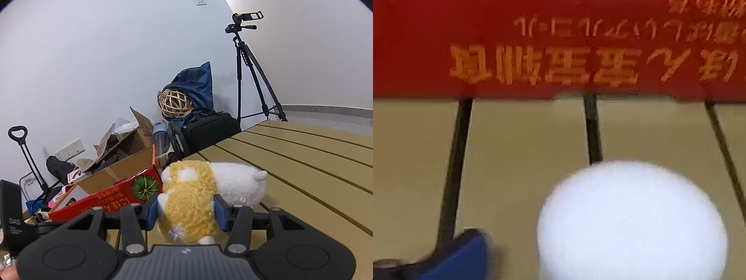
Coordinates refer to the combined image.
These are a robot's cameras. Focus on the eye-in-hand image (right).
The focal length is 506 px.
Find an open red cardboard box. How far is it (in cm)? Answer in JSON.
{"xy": [596, 44], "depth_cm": 21.9}
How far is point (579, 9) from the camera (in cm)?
20.5
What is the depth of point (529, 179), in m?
0.205
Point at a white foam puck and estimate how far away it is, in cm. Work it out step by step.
Location: (633, 255)
Endpoints: (538, 264), (729, 253)
Apparent span = √((729 − 538)² + (264 − 253)²) = 191 px
Actual span ≈ 5.8 cm
Depth = focal length × actual span ÷ apparent span = 506 × 5.8 ÷ 191 = 15.4 cm
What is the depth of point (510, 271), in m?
0.171
